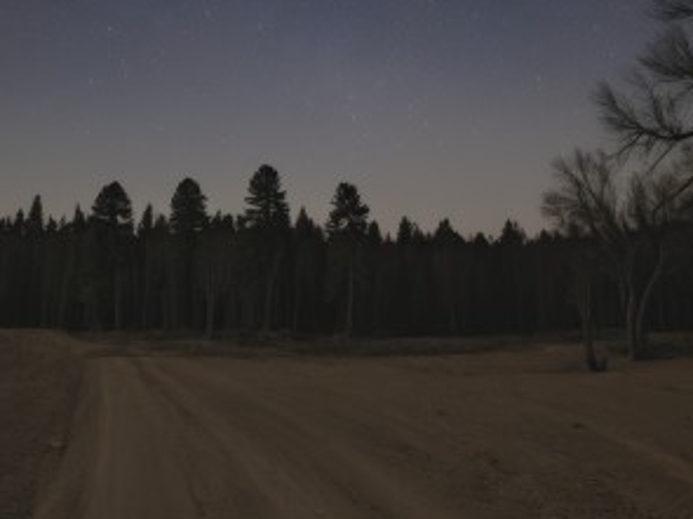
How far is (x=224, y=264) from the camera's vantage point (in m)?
63.2

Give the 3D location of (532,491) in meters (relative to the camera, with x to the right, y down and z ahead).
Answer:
(2.24, 2.84, 8.01)

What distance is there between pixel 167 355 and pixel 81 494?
30.0 m

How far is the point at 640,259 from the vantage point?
136 ft

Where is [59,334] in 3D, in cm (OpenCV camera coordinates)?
(-2456, 637, 5173)

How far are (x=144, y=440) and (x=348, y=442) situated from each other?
12.0 ft

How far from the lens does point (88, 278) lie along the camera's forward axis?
225 feet

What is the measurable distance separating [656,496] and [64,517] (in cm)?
681

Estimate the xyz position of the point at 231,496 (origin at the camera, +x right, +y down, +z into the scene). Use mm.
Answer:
(-1437, 2886, 7704)

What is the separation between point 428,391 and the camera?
1866cm

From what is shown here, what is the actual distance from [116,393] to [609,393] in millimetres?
13923

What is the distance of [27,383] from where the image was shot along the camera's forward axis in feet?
63.1

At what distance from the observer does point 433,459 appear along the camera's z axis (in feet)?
32.1

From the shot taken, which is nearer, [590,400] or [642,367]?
[590,400]

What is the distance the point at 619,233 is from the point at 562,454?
2684 centimetres

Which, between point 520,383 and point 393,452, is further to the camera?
point 520,383

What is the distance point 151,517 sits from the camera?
6844 millimetres

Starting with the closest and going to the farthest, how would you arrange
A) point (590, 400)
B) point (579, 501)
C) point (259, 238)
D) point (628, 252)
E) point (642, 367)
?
point (579, 501)
point (590, 400)
point (642, 367)
point (628, 252)
point (259, 238)

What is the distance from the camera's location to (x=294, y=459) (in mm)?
9716

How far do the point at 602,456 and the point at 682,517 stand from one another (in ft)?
9.81

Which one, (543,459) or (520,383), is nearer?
(543,459)

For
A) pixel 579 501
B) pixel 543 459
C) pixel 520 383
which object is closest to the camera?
pixel 579 501

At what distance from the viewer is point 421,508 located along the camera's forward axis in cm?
731
